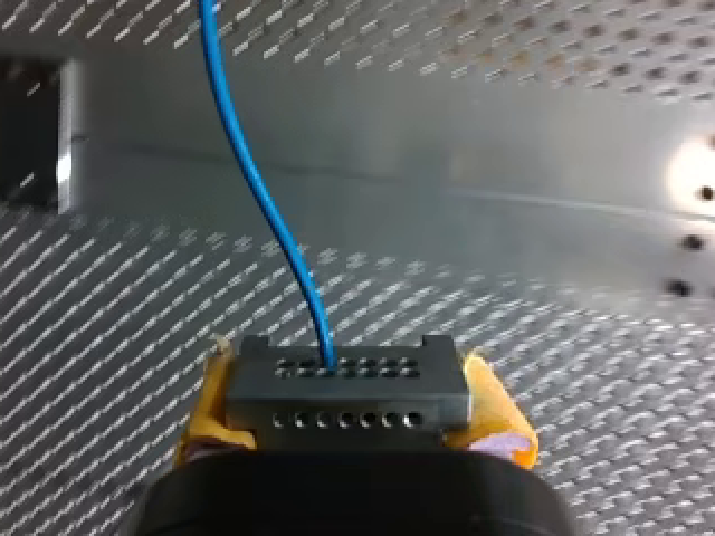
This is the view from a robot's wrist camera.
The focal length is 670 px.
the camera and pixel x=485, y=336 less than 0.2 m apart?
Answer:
No.
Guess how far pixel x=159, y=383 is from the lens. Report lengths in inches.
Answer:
19.4 in.
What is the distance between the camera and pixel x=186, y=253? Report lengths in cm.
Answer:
46.7 cm.
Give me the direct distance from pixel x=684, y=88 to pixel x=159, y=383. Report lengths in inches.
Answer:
15.7 in.
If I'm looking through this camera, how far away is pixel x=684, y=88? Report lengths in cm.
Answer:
40.7 cm.
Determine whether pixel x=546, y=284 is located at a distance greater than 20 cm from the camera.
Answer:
Yes.
